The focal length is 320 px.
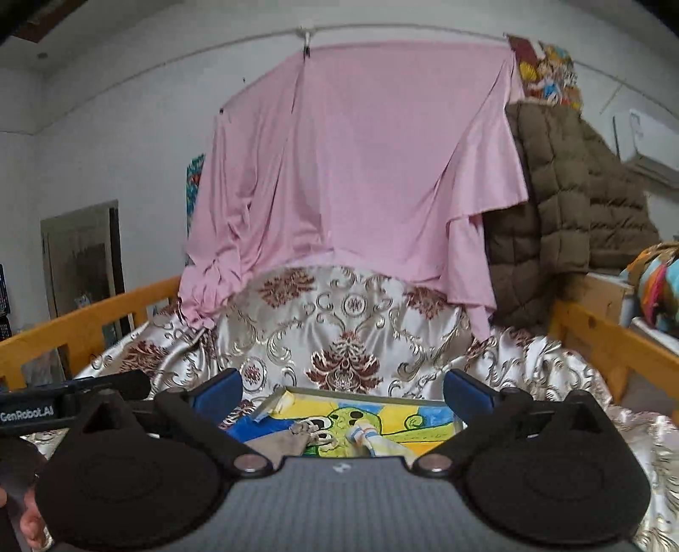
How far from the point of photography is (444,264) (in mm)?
988

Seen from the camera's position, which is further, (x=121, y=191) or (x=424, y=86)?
(x=121, y=191)

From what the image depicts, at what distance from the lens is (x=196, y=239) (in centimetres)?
117.0

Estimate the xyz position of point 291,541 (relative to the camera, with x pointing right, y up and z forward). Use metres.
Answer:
(-0.008, -0.038, 0.037)

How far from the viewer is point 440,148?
1.039 meters

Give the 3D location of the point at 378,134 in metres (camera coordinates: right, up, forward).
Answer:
(0.127, 0.604, 1.066)

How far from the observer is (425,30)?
0.982 m

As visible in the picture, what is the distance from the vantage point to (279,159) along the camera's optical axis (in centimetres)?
112.4

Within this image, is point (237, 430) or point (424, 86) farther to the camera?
point (424, 86)

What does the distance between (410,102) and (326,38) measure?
1.656 feet

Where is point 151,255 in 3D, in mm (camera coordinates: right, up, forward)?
(-937, 194, 1319)

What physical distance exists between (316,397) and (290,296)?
288 millimetres

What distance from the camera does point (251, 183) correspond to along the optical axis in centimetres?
115.9

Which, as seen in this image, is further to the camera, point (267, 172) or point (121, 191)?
point (121, 191)

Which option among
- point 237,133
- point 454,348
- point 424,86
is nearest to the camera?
point 454,348

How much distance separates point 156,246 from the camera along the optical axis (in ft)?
4.291

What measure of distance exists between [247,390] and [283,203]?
76.5 cm

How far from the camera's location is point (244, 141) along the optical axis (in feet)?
3.724

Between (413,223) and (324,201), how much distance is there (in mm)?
328

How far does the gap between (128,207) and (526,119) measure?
1718 mm

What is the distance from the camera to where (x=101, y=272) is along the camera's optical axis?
133.4 cm

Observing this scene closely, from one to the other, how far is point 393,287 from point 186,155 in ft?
3.662

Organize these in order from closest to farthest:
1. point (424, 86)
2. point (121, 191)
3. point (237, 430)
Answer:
point (237, 430) < point (424, 86) < point (121, 191)
